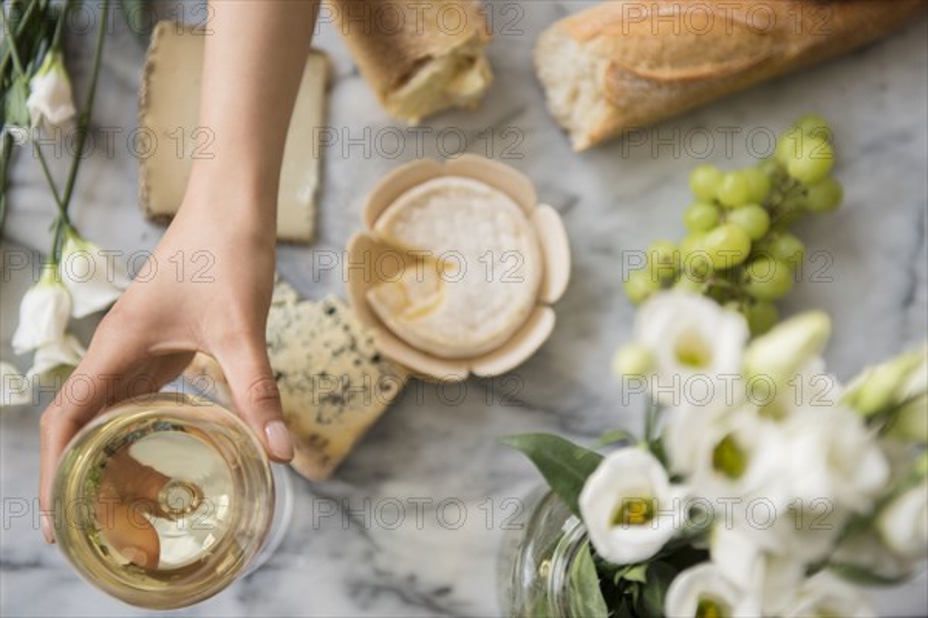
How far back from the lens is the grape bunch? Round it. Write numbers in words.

sixty-five centimetres

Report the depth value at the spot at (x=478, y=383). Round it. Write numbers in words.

sixty-eight centimetres

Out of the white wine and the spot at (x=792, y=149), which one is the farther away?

the spot at (x=792, y=149)

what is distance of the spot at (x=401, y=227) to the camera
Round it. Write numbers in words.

sixty-seven centimetres

